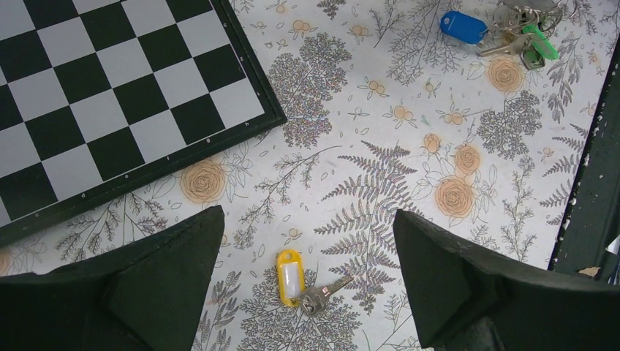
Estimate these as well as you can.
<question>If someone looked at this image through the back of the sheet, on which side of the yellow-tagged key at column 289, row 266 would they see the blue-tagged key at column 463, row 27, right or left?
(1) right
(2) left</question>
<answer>(2) left</answer>
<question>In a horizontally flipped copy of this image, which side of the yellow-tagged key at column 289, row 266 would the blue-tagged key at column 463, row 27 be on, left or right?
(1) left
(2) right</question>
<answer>(1) left</answer>
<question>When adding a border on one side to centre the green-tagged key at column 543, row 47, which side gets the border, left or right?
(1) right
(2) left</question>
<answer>(1) right</answer>
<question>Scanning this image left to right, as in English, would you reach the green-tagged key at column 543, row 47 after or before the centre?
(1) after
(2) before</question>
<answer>(1) after</answer>
